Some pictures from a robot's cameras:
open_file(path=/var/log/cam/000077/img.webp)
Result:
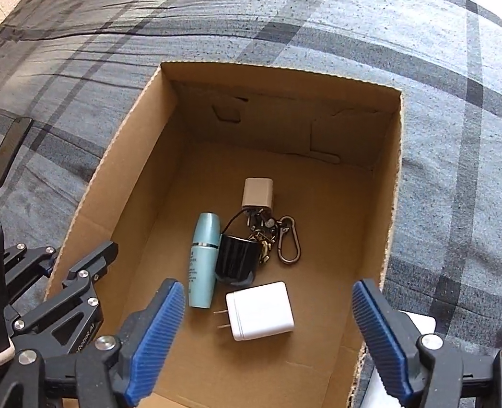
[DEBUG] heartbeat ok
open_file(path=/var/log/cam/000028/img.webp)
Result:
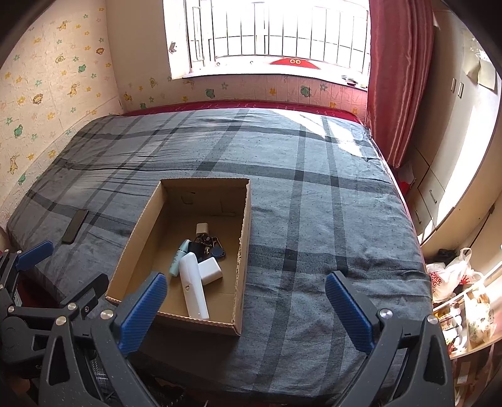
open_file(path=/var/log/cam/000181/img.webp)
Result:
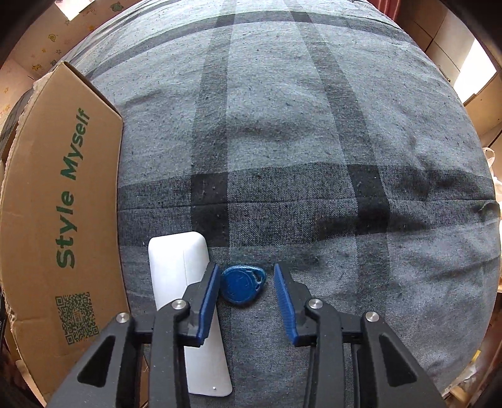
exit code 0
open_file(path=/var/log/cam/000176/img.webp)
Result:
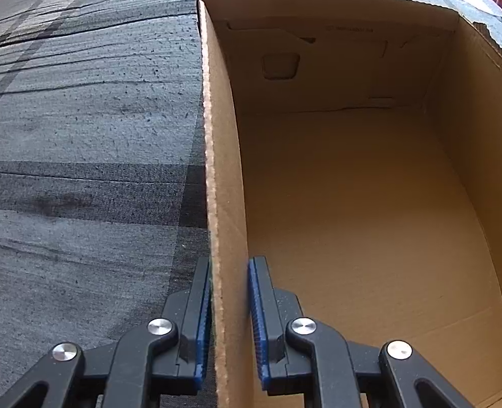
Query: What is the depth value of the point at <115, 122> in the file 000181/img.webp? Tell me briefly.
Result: I'd estimate 0.148 meters.
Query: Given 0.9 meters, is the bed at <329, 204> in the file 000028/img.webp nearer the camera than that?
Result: Yes
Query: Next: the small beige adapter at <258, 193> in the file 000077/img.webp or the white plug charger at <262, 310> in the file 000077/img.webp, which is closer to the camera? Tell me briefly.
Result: The white plug charger is nearer the lens.
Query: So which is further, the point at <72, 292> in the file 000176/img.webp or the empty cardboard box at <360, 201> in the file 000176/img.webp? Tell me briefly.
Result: The empty cardboard box at <360, 201> in the file 000176/img.webp is further.
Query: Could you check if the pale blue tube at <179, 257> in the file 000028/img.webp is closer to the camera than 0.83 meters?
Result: Yes
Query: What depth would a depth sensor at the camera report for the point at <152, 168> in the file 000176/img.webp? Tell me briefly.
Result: It's 0.235 meters away.
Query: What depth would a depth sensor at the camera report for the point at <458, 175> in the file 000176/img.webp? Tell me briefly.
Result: The depth is 0.234 meters.
